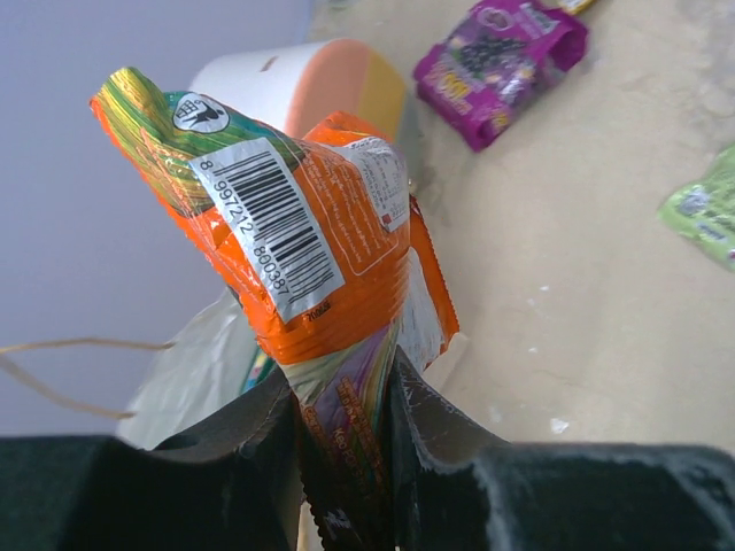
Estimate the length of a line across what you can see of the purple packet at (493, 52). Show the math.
Actual span ≈ 13.2 cm
Edges: (462, 21), (537, 97)
Span in pixels = sqrt((537 - 462)^2 + (97 - 21)^2) = 107 px
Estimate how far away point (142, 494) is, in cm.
3.9
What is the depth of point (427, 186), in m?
0.600
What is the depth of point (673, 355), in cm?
44.3
